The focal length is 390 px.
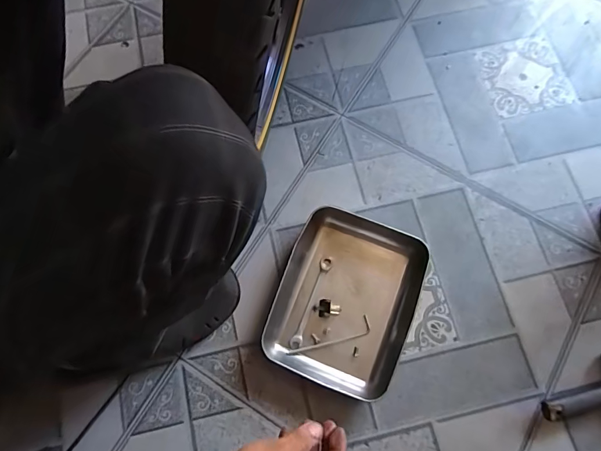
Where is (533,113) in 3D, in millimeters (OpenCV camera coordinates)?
(431, -208, 726)

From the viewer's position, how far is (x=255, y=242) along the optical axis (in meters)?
0.659

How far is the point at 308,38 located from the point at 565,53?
19.49 inches

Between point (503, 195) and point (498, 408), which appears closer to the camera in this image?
point (498, 408)

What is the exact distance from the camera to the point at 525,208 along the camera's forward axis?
0.673m

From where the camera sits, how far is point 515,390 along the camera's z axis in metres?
0.592

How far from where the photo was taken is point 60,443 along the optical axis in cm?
56.8

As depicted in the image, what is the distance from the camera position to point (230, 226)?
25.8 cm

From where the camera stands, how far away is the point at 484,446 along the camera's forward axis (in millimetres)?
573

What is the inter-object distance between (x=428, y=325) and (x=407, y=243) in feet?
0.440

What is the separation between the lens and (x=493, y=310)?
62.8cm

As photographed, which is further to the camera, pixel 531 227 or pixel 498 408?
pixel 531 227

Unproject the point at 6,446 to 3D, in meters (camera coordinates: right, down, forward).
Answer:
(-0.428, 0.321, 0.568)

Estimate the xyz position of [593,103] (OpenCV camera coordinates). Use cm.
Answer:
(54.1, -22.6, 72.5)

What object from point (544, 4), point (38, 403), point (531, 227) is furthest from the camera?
point (544, 4)

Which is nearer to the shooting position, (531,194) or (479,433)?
(479,433)

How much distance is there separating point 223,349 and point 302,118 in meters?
0.423

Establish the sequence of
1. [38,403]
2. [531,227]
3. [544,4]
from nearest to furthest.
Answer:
[38,403] < [531,227] < [544,4]

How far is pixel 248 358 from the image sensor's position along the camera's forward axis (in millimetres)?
604

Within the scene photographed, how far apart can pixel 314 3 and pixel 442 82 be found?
0.305 m

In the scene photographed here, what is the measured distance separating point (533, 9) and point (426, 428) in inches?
31.49

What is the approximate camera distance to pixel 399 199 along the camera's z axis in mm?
677

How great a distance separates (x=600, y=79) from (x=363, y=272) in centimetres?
58.6
